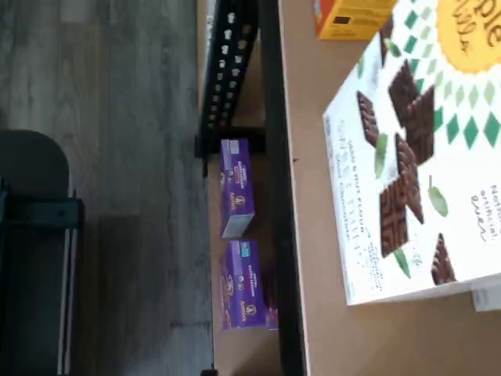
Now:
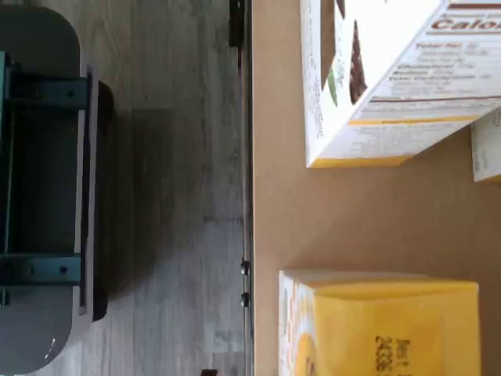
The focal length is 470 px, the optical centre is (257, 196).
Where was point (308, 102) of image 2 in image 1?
[351, 254]
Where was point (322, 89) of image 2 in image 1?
[384, 257]
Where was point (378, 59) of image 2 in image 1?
[472, 269]
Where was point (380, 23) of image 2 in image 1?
[474, 248]
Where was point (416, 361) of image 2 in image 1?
out of view
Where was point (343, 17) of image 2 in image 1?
[421, 222]
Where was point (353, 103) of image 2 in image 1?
[436, 284]
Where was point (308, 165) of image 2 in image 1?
[349, 303]
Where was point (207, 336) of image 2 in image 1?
out of view
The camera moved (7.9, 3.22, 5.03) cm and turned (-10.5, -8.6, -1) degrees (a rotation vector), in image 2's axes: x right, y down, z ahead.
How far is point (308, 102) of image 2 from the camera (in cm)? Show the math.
In image 1: (351, 254)
Lens distortion: small
Corrected for the turn = (351, 254) rotated by (10.5, 8.6, 1) degrees = (426, 170)
Parallax in x = 426 - 308 = 118 px
Pixels from centre = 426 - 257 = 169 px
Depth = (focal length × move right - pixels from centre × move ahead) / parallax = (470 × 7.9 - 169 × 5.03) / 118 = (3713 - 850.07) / 118 = 2862.93 / 118 = 24.3 cm
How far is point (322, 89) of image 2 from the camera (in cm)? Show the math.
In image 1: (384, 257)
Lens distortion: small
Corrected for the turn = (384, 257) rotated by (10.5, 8.6, 1) degrees = (462, 174)
Parallax in x = 462 - 322 = 140 px
Pixels from centre = 462 - 257 = 205 px
Depth = (focal length × move right - pixels from centre × move ahead) / parallax = (470 × 7.9 - 205 × 5.03) / 140 = (3713 - 1031.15) / 140 = 2681.85 / 140 = 19.2 cm
